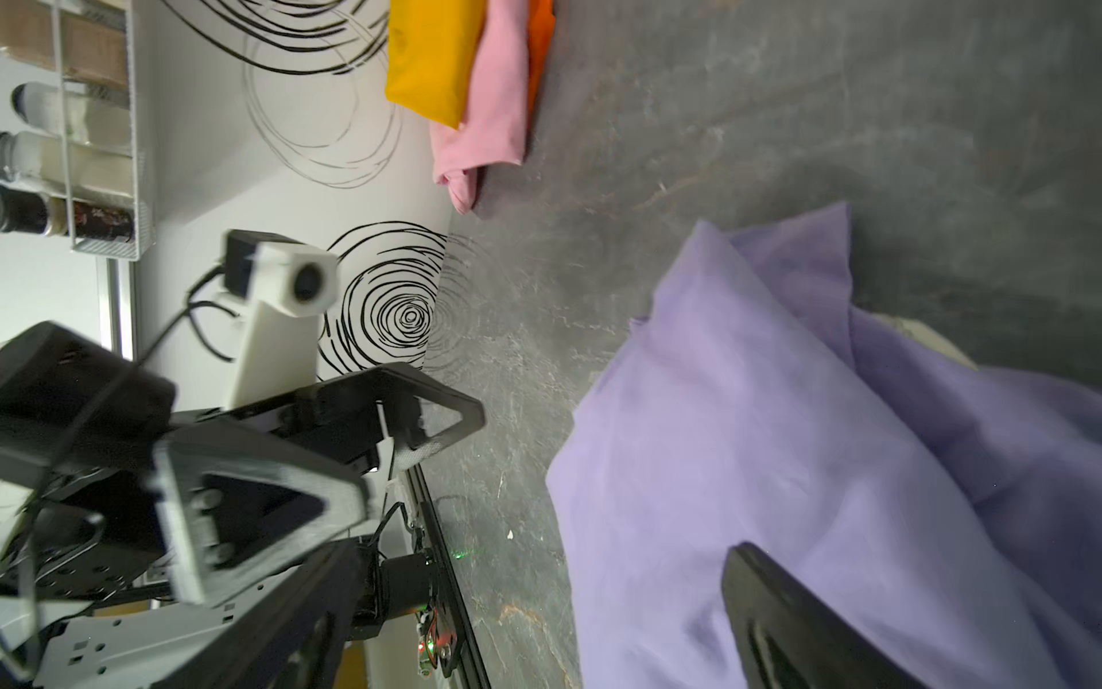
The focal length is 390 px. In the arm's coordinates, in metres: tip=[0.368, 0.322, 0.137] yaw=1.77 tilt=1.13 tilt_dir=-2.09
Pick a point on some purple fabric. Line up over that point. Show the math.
Purple fabric: pixel (771, 422)
Where the gripper would land: (736, 520)
Error right in the image ≈ 0.017 m
Error up in the image ≈ 0.032 m
Image right, in the arm's axes = (cos(yaw), sin(yaw)) = (cos(1.77), sin(1.77)) = (-0.198, 0.980)
Image up, in the arm's axes = (-sin(yaw), cos(yaw)) = (-0.980, -0.198)
Move = error right × image right + error up × image up = 0.017 × (-0.198, 0.980) + 0.032 × (-0.980, -0.198) = (-0.035, 0.010) m
Target = tip + move = (0.368, 0.322) + (-0.035, 0.010) = (0.333, 0.332) m
Length of the move = √((-0.035)² + 0.010²) = 0.036 m
Lined up to begin with (within 0.02 m)? 0.036 ≥ 0.02, so no
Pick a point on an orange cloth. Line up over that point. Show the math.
Orange cloth: pixel (537, 44)
Where the gripper would land: (736, 520)
Error right in the image ≈ -0.183 m
Error up in the image ≈ 0.360 m
Image right, in the arm's axes = (cos(yaw), sin(yaw)) = (cos(1.77), sin(1.77)) = (-0.198, 0.980)
Image up, in the arm's axes = (-sin(yaw), cos(yaw)) = (-0.980, -0.198)
Move = error right × image right + error up × image up = -0.183 × (-0.198, 0.980) + 0.360 × (-0.980, -0.198) = (-0.317, -0.251) m
Target = tip + move = (0.368, 0.322) + (-0.317, -0.251) = (0.051, 0.071) m
Length of the move = √((-0.317)² + (-0.251)²) = 0.404 m
Lined up to begin with (within 0.02 m)? 0.404 ≥ 0.02, so no
